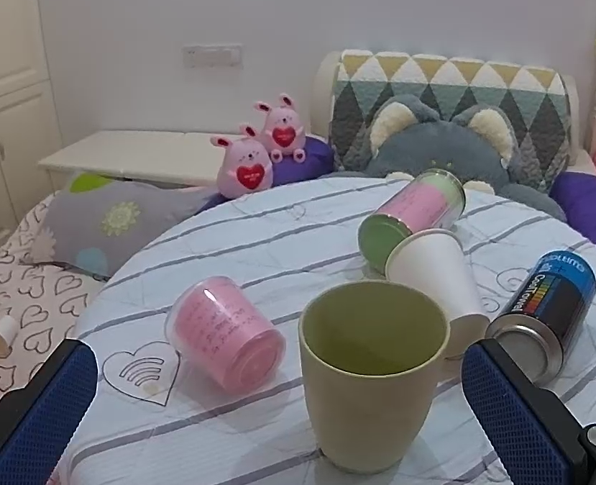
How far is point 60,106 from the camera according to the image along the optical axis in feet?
5.839

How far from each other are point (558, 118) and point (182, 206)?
3.294 ft

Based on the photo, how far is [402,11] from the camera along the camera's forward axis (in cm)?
112.7

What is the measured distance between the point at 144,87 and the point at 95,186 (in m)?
0.539

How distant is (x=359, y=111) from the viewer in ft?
3.694

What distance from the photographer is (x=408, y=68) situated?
110.7 centimetres

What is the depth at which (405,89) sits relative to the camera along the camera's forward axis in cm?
108.4

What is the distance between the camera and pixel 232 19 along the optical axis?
131.8 cm

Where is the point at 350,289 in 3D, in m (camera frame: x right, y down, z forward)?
(0.030, 0.027, 0.248)

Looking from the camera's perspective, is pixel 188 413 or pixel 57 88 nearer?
pixel 188 413

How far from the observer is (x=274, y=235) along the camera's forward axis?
48.4 centimetres

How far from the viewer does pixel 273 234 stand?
0.488m

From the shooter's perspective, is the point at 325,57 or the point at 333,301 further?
the point at 325,57

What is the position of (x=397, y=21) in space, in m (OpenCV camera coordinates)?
(0.297, -0.635, 1.149)

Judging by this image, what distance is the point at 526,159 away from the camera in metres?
0.987

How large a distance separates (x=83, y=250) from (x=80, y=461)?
1.005 m

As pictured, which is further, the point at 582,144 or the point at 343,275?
the point at 582,144

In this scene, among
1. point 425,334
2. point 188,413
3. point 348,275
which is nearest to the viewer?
point 425,334

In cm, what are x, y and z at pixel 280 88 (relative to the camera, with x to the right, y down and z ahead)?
(-5.4, -50.3, 138.9)

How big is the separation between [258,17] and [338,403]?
135.0cm

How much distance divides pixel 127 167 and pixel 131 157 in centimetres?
10.0

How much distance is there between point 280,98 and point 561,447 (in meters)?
1.037

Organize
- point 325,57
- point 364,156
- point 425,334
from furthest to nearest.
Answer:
1. point 325,57
2. point 364,156
3. point 425,334
